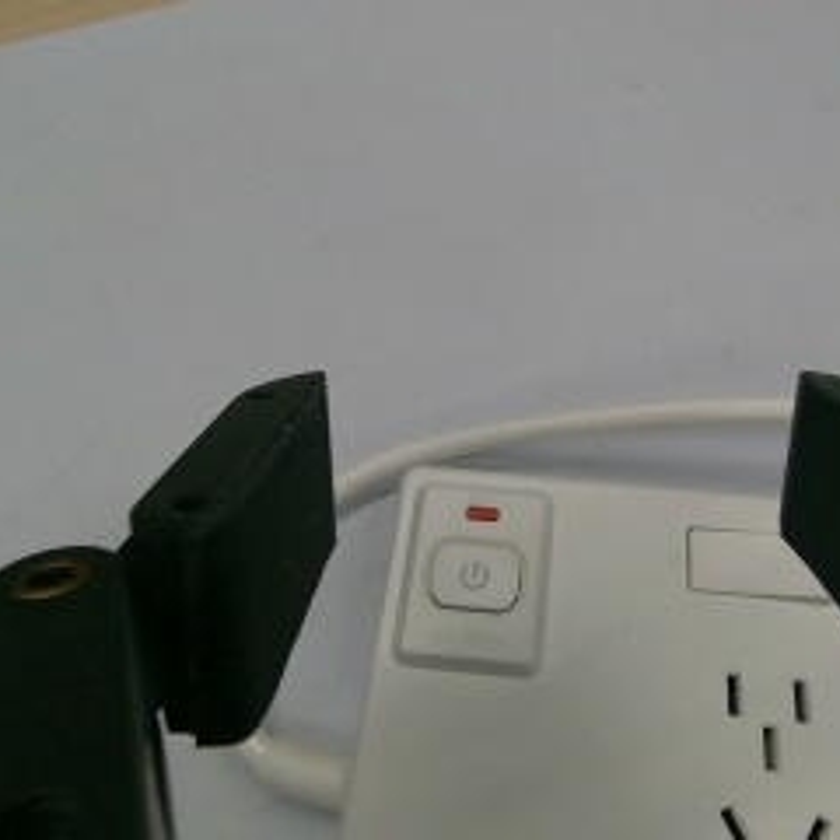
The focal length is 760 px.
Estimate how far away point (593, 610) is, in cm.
15.4
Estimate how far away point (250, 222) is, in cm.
23.8
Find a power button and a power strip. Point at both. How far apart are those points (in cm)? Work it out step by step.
Power button: at (477, 568), depth ~ 15.6 cm
Power strip: at (631, 687), depth ~ 14.6 cm
Offset in the image plane ~ 3.7 cm
Depth offset = 15.6 - 14.6 = 1.0 cm
Distance = sqrt(offset in the image plane**2 + depth offset**2) = sqrt(3.7**2 + 1.0**2) = 3.8 cm
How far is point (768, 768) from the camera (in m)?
0.140
